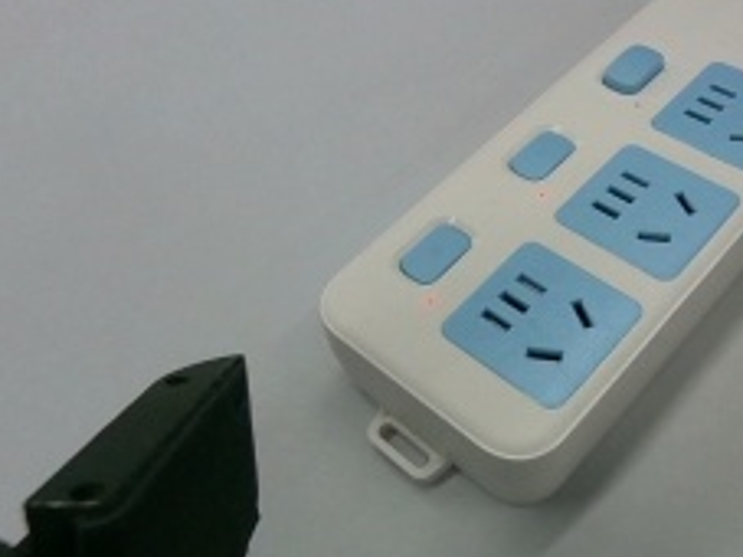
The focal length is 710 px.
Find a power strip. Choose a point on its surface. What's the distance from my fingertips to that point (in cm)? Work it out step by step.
Where the fingertips would meet: at (518, 395), depth ≈ 11.4 cm
Power strip: at (522, 299), depth ≈ 16.7 cm
Forward = object depth - fingertip depth = 16.7 - 11.4 = 5.3 cm
Right of the fingertips ≈ 0.5 cm
Down from the fingertips ≈ -1.9 cm
Distance = √(forward² + right² + down²) = √(5.3² + 0.5² + (-1.9)²) = 5.7 cm
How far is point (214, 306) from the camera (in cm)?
21.0
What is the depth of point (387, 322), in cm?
16.6
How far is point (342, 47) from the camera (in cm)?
27.3
